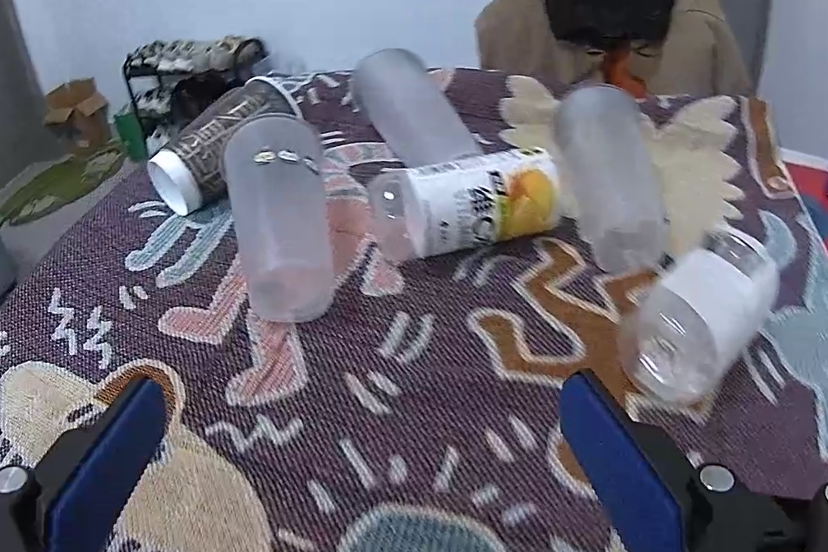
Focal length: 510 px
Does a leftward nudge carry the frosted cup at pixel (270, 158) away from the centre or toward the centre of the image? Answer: away from the centre
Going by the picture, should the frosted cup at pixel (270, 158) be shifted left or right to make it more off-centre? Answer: left
